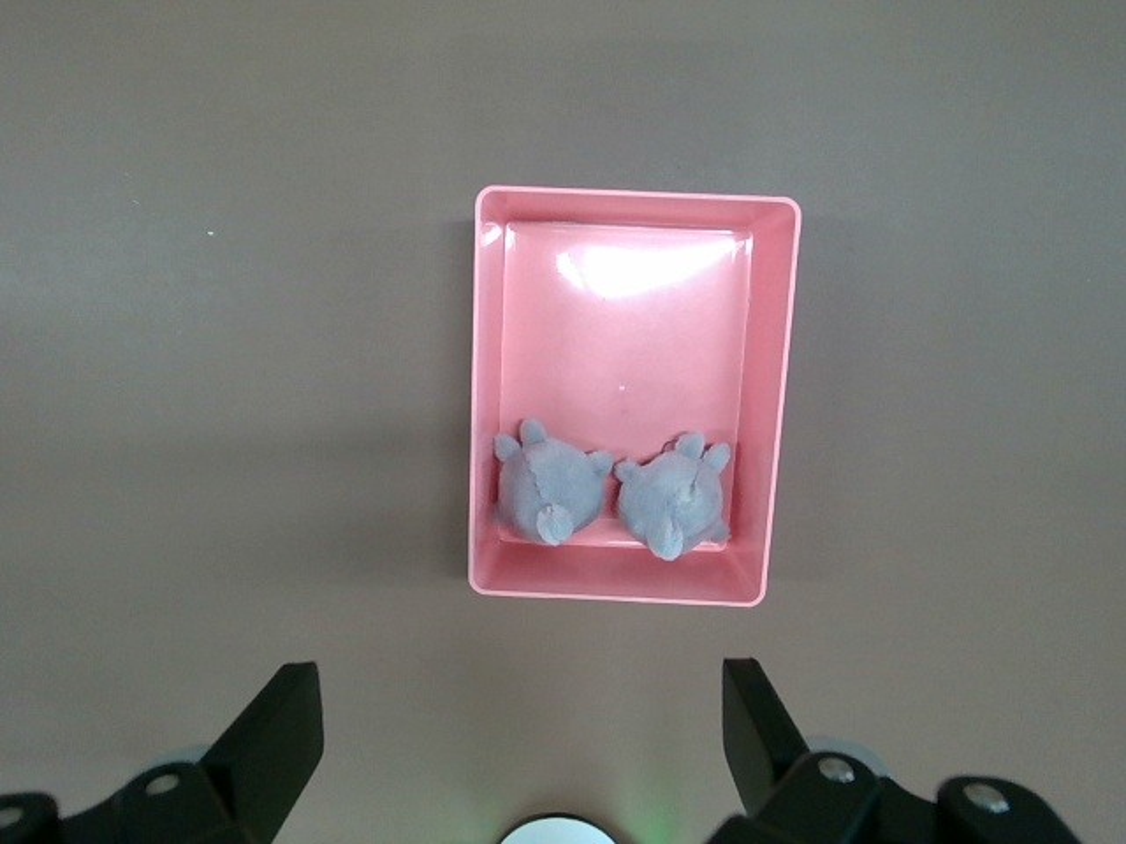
Edge to edge, how wide is the pink bin at x=630, y=312? Measure in meters. 0.246 meters
Not the pixel distance, the real one: how far is the pale plush toy at x=553, y=484 from the pink bin at x=630, y=312? Measure in meters. 0.170 meters
Tell me if the pale plush toy at x=553, y=484 would slide into a 0.05 meters opening without touching the sides. (Y/N) N
Quick one: depth of the pale plush toy at x=553, y=484? Measure in meters. 0.580 meters
